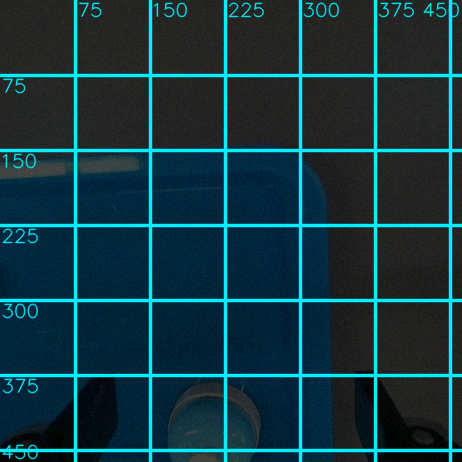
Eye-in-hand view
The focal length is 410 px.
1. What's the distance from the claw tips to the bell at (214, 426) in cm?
11.5 centimeters.
